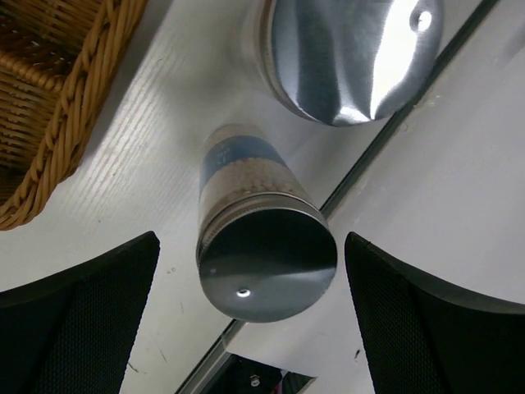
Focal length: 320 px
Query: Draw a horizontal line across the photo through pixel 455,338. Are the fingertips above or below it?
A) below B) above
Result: B)
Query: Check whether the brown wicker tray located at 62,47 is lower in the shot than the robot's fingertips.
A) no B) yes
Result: A)
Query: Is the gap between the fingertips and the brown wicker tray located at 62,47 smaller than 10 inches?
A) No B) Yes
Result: B)
